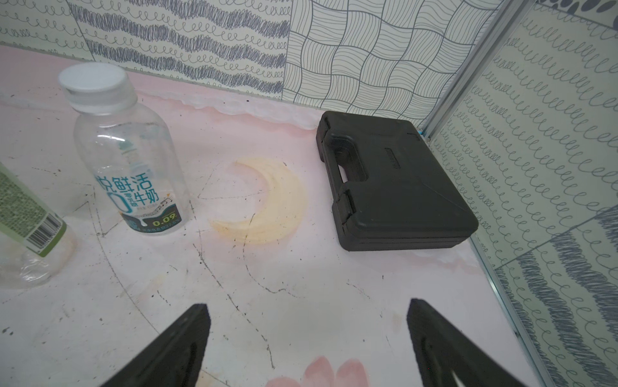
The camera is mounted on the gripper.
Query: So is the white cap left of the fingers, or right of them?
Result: left
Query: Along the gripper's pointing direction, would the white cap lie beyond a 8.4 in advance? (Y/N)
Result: N
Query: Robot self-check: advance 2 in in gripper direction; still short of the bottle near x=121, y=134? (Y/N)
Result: Y
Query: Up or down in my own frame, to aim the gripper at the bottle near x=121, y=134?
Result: up
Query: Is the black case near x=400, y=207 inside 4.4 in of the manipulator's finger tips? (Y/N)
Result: N
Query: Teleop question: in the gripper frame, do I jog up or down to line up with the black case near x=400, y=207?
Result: down
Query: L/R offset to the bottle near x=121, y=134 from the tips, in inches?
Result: left by 5.9 in
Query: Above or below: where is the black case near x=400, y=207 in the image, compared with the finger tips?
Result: above
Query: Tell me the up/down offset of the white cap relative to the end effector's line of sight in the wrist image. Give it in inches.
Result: up by 3.0 in
